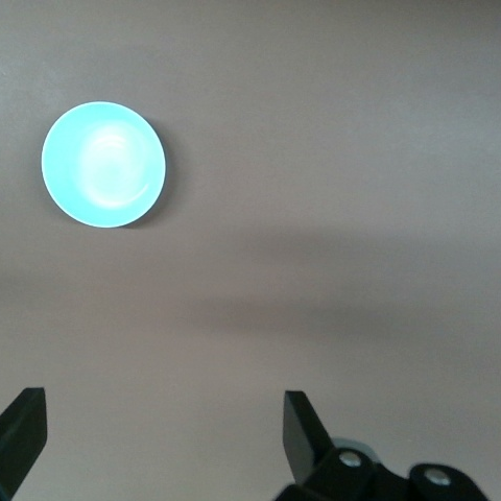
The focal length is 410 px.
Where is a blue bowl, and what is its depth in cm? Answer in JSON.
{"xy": [103, 163], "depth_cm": 42.5}
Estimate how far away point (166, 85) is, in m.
0.416
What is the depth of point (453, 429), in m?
0.504
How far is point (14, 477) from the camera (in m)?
0.122
